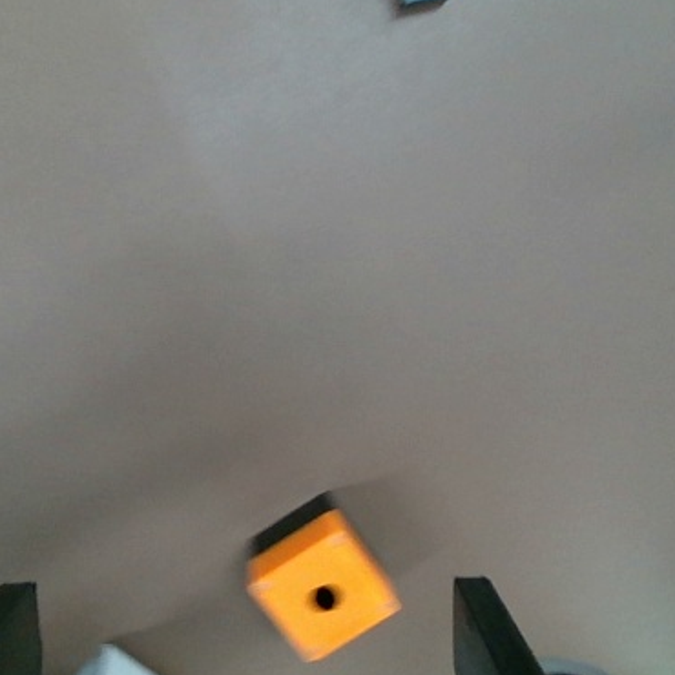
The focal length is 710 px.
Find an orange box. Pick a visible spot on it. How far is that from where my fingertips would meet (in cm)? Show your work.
Where the fingertips would meet: at (246, 593), depth ≈ 16.4 cm
Orange box: at (318, 584), depth ≈ 48.5 cm
Ahead = object depth - fingertip depth = 48.5 - 16.4 = 32.1 cm
Right of the fingertips ≈ 2.9 cm
Down from the fingertips ≈ 11.1 cm
Total distance = √(ahead² + right² + down²) = √(32.1² + 2.9² + 11.1²) = 34.1 cm
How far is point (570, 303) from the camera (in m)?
0.518
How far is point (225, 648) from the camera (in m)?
0.565
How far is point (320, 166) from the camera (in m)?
0.480
